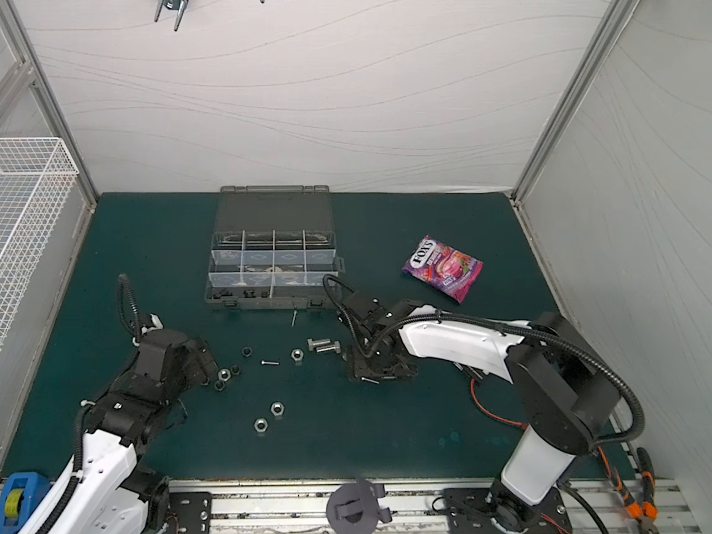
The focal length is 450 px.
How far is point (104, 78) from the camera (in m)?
1.00
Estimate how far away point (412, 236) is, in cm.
113.4
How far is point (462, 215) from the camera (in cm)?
123.9
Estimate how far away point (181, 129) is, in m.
1.10
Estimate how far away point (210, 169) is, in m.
1.20
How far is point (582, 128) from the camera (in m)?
1.04
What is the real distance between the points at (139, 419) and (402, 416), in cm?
51.9
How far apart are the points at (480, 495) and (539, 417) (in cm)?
36.7
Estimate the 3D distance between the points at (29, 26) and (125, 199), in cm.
45.0
